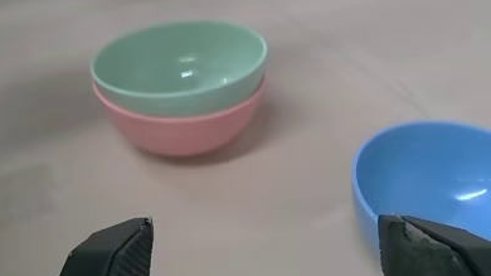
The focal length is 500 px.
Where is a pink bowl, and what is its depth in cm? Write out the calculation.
Pixel: (180, 129)
Edge pixels: (112, 120), (250, 117)
Size in pixels = sqrt((250 - 112)^2 + (120 - 117)^2) = 138 px
True size ≈ 9.7 cm
Distance = focal length * true size / size in pixels = 500 * 9.7 / 138 = 35.1 cm
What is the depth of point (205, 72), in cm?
42.0
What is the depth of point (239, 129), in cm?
36.5
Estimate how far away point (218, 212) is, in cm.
33.6
